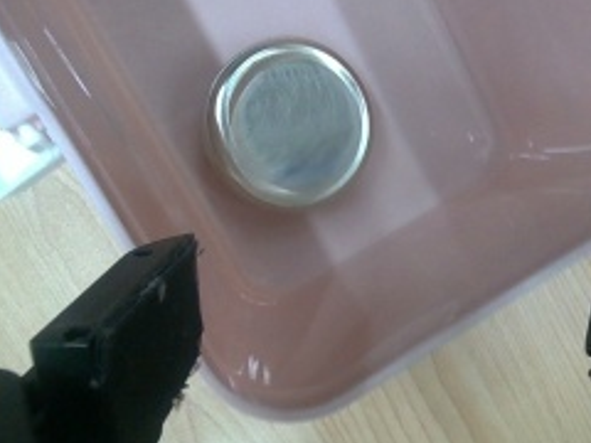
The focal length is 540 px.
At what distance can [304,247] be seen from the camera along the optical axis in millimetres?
252

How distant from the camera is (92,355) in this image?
0.066 metres

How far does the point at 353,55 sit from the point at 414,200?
0.241 feet

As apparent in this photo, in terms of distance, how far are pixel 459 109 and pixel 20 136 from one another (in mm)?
193

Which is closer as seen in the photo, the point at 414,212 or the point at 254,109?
the point at 254,109

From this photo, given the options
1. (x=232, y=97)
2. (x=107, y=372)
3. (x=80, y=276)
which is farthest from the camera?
(x=80, y=276)

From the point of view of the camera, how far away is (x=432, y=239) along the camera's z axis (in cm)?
22.8

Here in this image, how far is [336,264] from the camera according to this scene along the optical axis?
25.3cm

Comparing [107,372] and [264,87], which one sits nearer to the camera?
[107,372]

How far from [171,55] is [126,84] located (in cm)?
2.3

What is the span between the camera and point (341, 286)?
236 millimetres

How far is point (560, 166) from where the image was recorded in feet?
0.666

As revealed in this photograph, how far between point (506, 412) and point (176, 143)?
0.213m

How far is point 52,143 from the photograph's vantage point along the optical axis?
127 mm

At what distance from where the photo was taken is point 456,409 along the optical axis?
0.266 meters

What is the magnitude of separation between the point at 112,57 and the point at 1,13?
0.123 m

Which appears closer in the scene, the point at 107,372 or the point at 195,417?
the point at 107,372

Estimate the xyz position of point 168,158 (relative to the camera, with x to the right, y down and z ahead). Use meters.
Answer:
(-0.055, -0.028, 0.244)

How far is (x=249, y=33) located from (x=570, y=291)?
20.4cm

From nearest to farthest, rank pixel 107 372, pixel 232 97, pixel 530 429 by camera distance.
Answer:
pixel 107 372
pixel 232 97
pixel 530 429

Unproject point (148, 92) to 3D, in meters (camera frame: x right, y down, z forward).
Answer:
(-0.063, -0.056, 0.242)

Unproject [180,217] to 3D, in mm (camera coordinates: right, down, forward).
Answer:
(-50, -1, 244)

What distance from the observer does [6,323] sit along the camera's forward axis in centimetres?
24.8
